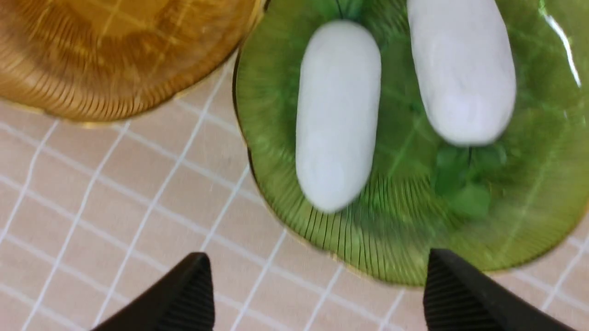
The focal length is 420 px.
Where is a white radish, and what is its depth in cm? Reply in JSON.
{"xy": [340, 67], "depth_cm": 25.9}
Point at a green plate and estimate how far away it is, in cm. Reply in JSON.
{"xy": [397, 222], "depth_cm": 30.9}
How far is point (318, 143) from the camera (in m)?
0.261
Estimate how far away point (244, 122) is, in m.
0.282
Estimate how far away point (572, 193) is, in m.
0.280
